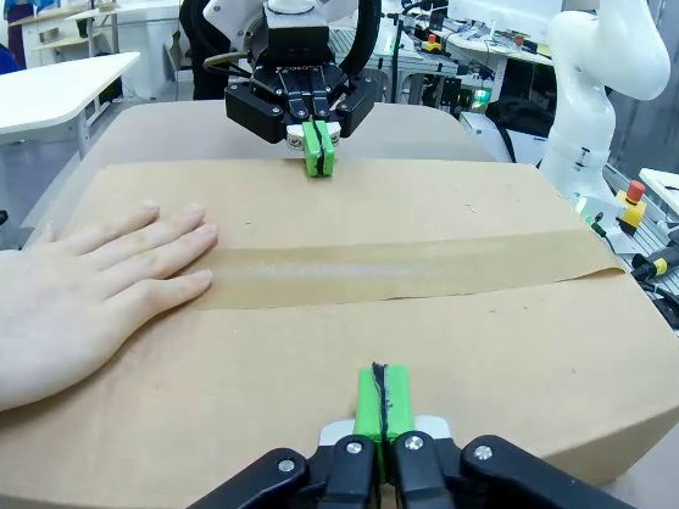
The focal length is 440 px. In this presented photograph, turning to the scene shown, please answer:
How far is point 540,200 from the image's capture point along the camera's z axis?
1.013ft

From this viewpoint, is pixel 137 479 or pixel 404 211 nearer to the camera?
pixel 137 479

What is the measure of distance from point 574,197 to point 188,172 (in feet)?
2.10

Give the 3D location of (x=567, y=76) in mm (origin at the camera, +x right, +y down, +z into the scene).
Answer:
(376, -300, 624)

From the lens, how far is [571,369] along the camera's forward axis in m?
0.18

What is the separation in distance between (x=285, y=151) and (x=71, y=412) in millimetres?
481

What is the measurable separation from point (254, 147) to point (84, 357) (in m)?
0.46

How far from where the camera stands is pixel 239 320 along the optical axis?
7.84 inches

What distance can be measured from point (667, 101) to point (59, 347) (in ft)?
11.39

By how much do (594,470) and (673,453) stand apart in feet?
0.48

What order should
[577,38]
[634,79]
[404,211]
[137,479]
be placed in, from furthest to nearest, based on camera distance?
[577,38]
[634,79]
[404,211]
[137,479]

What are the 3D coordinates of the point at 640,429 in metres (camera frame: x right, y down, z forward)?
(0.145, 0.083, 0.165)

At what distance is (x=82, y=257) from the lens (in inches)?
7.74

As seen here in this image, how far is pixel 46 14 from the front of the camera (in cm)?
289.4

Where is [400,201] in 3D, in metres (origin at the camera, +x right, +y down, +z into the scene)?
(0.040, -0.035, 0.289)

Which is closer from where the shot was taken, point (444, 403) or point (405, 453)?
point (405, 453)

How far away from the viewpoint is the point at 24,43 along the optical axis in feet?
9.30

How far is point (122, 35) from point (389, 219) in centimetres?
385.0

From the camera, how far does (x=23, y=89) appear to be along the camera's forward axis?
879mm

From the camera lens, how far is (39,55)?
293.9 cm

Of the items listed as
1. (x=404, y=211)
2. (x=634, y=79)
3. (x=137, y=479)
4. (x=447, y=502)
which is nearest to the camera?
(x=447, y=502)

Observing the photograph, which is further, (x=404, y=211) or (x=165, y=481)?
(x=404, y=211)

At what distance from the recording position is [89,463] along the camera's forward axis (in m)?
0.12
